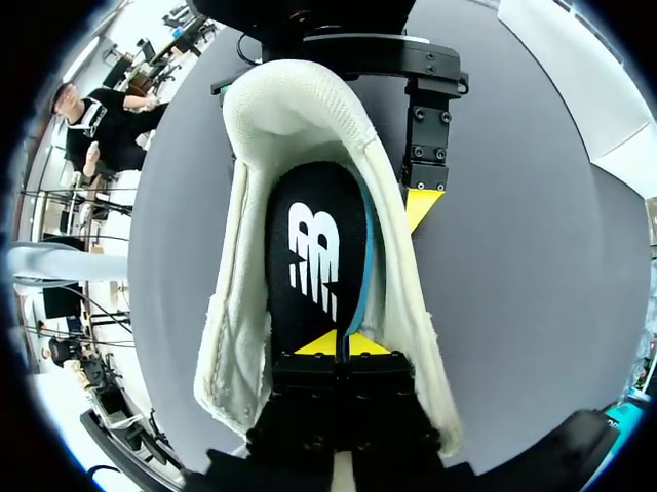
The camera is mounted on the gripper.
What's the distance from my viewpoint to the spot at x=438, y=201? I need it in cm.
~14.6 cm
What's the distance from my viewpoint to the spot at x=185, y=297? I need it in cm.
~18.6 cm
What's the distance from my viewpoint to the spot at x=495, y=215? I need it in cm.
~13.7 cm
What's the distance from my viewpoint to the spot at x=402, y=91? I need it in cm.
~15.7 cm
